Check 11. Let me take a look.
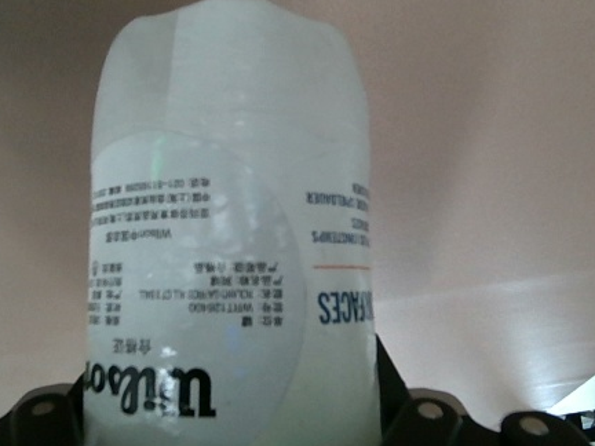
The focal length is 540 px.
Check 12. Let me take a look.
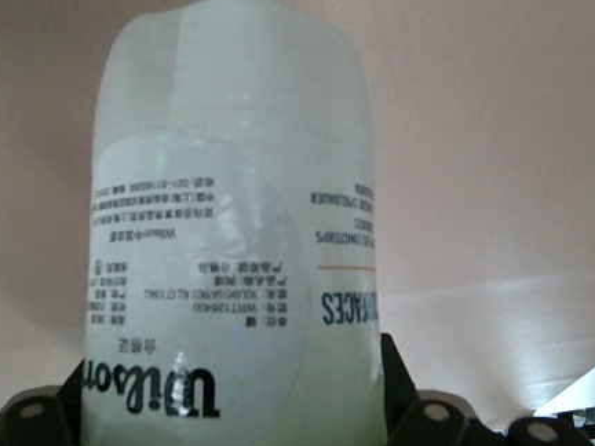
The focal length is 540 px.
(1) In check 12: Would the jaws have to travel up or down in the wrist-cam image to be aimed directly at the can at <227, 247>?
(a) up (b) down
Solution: a
